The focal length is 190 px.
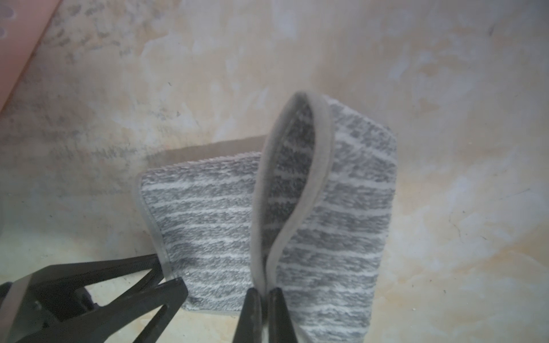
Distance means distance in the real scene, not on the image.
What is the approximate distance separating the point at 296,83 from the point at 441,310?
187 mm

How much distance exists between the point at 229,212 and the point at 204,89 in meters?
0.081

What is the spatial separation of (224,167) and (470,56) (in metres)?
0.152

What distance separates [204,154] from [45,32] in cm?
13.6

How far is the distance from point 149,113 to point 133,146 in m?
0.029

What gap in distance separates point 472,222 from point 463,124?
60mm

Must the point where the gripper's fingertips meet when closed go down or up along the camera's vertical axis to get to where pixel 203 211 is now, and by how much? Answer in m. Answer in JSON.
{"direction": "up", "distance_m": 0.028}

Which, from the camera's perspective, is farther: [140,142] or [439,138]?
[140,142]

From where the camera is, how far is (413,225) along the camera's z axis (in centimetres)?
13.1

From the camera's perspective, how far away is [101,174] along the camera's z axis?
161mm

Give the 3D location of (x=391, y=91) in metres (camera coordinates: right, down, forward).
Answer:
(0.071, -0.048, 0.114)

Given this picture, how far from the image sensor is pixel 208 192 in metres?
0.135

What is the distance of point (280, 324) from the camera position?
0.069 metres

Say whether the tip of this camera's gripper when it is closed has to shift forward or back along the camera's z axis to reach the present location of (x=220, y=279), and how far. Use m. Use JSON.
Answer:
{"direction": "forward", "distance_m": 0.058}

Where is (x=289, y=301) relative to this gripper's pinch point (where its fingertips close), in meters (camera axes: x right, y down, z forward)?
(0.009, 0.011, 0.007)

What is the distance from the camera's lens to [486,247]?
12.7cm

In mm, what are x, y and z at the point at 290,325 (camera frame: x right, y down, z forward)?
(7, 49, 69)

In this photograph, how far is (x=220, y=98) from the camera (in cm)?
13.0

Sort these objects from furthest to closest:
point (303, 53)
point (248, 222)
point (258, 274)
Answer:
1. point (248, 222)
2. point (303, 53)
3. point (258, 274)

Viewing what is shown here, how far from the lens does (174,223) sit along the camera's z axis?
0.144 m

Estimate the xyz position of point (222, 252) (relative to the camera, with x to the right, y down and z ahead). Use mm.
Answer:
(-38, 53, 147)

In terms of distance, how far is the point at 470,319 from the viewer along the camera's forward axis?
14.2 cm

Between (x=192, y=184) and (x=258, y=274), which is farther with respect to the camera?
(x=192, y=184)

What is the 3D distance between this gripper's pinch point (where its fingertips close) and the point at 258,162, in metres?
0.069

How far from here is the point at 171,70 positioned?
0.428ft

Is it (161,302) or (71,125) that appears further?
(71,125)

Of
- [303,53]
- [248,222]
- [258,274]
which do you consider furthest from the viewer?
[248,222]
